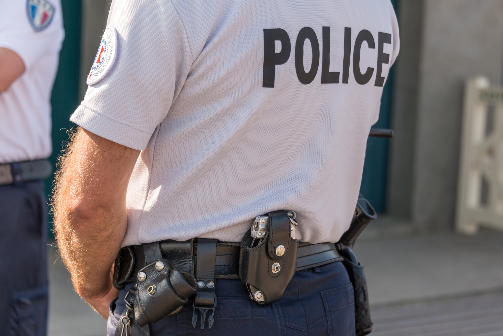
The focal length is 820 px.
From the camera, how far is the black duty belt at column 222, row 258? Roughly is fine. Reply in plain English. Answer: The black duty belt at column 222, row 258 appears at a camera distance of 116 cm.
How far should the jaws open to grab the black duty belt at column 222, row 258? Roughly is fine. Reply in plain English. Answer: The black duty belt at column 222, row 258 measures 5 cm across.
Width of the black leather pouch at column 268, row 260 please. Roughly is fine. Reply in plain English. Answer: A grasp on the black leather pouch at column 268, row 260 requires a jaw opening of about 8 cm.
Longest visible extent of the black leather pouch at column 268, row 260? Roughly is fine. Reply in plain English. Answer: The longest visible dimension of the black leather pouch at column 268, row 260 is 13 cm.
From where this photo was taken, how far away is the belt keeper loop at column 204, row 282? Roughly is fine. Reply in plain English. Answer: The belt keeper loop at column 204, row 282 appears at a camera distance of 114 cm.
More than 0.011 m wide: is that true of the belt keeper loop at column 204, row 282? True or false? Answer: true
